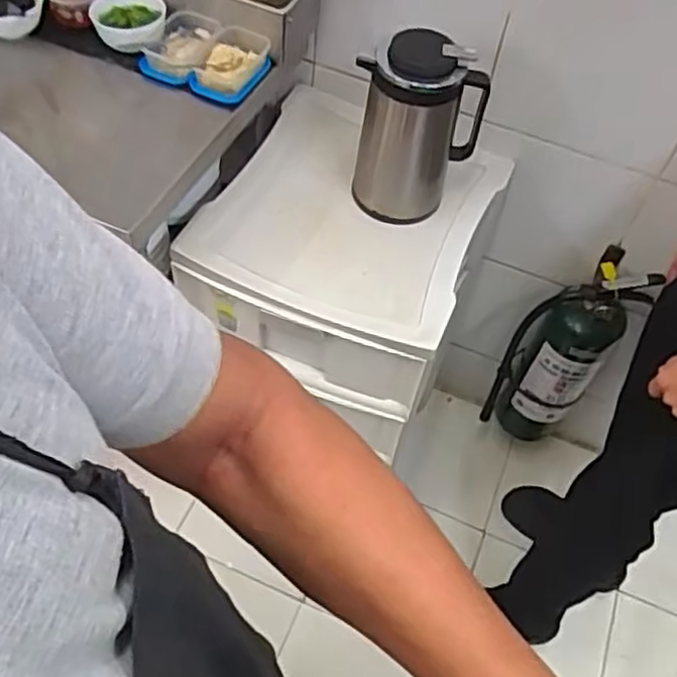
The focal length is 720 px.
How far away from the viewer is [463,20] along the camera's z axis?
103.9 cm

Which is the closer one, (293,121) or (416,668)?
(416,668)

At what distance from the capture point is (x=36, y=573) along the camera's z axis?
0.746 feet

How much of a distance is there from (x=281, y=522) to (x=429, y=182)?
76.7 cm

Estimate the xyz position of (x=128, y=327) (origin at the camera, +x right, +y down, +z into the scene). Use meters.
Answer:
(-0.091, -0.005, 0.312)

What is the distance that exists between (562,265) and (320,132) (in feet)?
1.729

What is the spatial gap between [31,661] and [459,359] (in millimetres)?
1489

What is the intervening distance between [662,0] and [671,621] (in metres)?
1.214

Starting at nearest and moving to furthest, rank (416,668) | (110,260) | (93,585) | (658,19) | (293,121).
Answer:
(93,585) < (110,260) < (416,668) < (658,19) < (293,121)

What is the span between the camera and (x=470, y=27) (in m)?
1.044

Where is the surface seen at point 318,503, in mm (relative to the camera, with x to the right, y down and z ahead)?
(-10, 84, 369)

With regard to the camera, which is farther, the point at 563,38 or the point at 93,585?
the point at 563,38

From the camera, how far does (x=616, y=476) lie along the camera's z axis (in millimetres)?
1101

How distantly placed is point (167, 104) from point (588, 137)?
0.658 metres

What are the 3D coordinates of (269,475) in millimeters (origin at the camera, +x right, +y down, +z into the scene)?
(-35, 70, 372)

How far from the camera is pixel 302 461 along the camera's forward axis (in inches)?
14.66

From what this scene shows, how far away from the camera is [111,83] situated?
3.597 feet

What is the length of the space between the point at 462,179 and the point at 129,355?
0.987 meters

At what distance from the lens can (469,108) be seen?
1.143 m

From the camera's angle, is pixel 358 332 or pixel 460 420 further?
pixel 460 420

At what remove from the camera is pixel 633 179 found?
3.816 feet

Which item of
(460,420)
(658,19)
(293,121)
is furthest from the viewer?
(460,420)

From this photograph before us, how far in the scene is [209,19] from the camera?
1068mm
